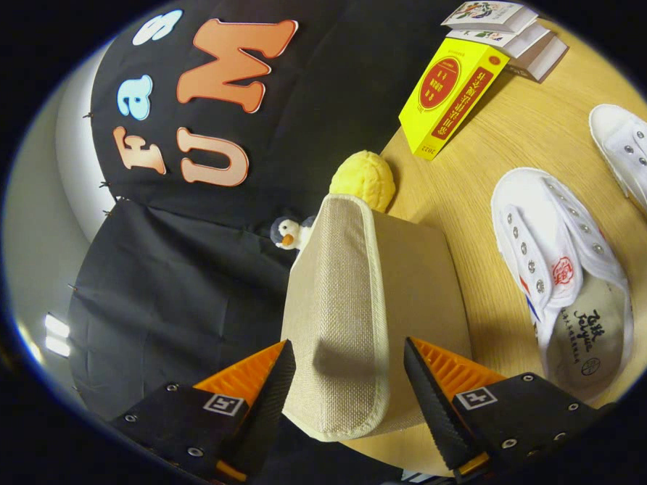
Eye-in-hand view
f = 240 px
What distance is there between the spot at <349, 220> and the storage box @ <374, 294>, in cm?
around 8.6 cm
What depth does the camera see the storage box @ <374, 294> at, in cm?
around 17.3 cm
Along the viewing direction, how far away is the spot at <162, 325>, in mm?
around 857 mm
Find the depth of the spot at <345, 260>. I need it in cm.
around 19.3 cm
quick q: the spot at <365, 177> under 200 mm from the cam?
no
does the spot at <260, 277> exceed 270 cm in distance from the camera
no
